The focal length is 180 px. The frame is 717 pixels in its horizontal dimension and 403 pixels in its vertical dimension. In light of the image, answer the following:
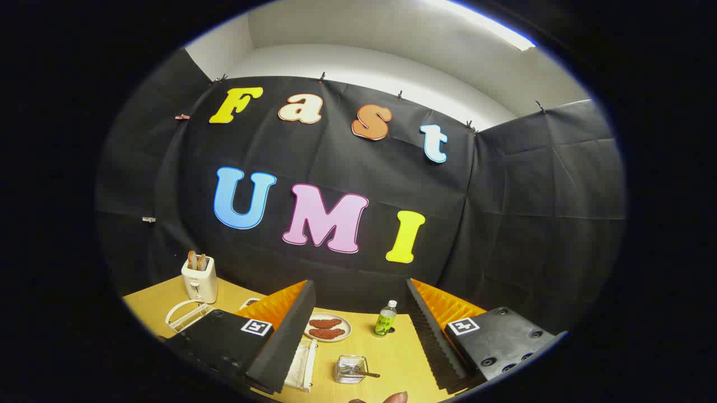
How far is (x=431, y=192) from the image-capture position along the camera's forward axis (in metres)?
0.916

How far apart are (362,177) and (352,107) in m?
0.448

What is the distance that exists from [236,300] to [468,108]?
1993 mm

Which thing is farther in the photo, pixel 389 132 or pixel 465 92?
pixel 465 92

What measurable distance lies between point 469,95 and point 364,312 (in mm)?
1981

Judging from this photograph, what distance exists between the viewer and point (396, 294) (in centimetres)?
86.0

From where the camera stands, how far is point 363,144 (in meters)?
0.838

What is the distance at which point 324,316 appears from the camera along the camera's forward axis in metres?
0.616

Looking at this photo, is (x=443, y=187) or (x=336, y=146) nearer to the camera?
(x=336, y=146)

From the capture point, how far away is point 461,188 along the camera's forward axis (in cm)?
96.8

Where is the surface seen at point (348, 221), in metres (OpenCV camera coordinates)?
(-0.067, 0.067, 0.817)

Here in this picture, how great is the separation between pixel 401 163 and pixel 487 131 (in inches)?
28.86

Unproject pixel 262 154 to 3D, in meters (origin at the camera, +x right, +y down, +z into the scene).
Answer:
(-0.466, -0.289, 0.731)

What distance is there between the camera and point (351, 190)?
821mm

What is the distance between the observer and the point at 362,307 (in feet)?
2.673

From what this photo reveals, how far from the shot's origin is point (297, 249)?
76.4 centimetres

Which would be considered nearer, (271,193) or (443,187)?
(271,193)

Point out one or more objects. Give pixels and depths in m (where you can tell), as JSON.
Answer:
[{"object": "small clear basket", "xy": [351, 370]}, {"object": "wooden table", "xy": [392, 359]}, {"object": "white plate", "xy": [327, 328], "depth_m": 0.537}, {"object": "white dish rack", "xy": [302, 362]}, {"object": "white wire stand", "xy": [188, 313]}, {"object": "green-labelled bottle", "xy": [385, 319], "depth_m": 0.521}]
